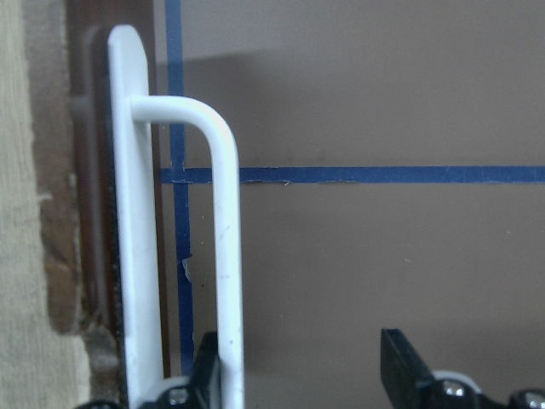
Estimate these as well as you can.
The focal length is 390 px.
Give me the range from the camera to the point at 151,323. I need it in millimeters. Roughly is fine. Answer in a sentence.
It's about 160mm away.

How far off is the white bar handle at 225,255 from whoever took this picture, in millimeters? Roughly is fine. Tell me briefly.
Depth: 142mm.

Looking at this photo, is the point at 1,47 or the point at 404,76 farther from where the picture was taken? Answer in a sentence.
The point at 404,76, it's more distant.

